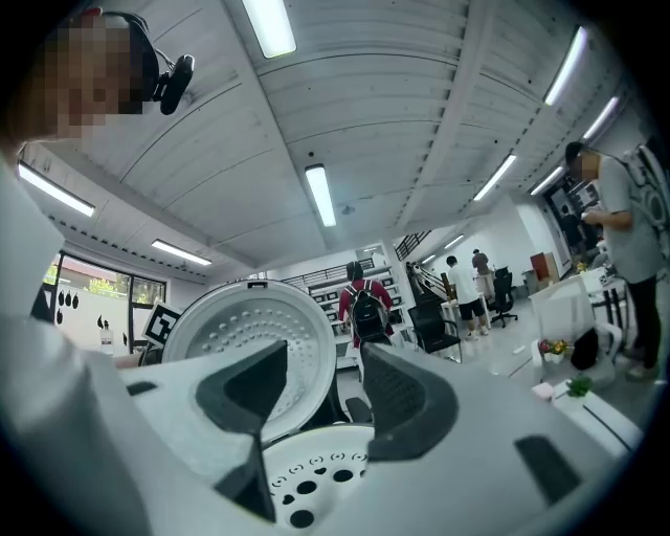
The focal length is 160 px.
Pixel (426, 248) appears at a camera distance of 183.0 in.
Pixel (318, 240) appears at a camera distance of 133.1 in.
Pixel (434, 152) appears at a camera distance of 62.8 in.
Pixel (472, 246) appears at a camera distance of 150.3 in.
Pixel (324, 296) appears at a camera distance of 124.7 in.
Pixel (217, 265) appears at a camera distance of 139.8 in.
